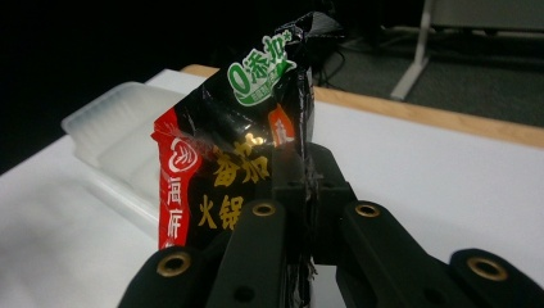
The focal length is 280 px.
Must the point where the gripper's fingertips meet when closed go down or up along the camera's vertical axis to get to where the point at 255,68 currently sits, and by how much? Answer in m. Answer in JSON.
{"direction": "up", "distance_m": 0.041}

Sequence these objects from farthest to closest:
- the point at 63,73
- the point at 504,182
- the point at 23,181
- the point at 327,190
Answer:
the point at 63,73, the point at 23,181, the point at 504,182, the point at 327,190

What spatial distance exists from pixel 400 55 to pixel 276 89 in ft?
6.347

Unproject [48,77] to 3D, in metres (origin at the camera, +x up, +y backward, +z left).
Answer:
(0.201, -0.731, 0.591)

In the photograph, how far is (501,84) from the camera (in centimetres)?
140.0

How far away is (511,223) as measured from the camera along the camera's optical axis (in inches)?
10.88

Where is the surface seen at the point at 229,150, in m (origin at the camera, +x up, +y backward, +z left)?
(0.001, -0.128, 0.019)

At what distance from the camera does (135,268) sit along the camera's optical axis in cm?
32.1

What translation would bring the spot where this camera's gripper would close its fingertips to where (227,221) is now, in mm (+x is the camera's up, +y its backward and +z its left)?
(-25, -17, 29)

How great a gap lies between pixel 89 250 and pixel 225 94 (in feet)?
1.131

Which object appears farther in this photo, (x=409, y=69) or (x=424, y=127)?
(x=409, y=69)

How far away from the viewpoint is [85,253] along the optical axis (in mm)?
348

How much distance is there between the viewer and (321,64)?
1858 millimetres

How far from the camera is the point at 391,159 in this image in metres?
0.364

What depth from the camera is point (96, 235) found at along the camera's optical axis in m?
0.366

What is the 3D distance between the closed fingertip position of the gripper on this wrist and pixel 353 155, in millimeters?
289

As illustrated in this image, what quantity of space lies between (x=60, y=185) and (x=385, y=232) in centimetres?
54.0

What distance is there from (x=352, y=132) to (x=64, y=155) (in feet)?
1.680

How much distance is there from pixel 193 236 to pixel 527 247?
1.006 ft

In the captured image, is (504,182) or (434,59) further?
(434,59)

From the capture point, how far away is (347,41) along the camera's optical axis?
2.041m

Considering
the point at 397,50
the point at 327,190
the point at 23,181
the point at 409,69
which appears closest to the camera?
the point at 327,190

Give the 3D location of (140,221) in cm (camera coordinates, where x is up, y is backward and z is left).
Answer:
(-9.0, -36.9, 17.4)

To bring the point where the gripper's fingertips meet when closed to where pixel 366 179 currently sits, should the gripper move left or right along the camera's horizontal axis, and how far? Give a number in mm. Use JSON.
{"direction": "right", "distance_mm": 110}

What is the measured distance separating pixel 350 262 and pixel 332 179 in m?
0.023

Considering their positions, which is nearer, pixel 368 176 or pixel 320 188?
pixel 320 188

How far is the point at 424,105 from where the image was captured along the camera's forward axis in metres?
1.394
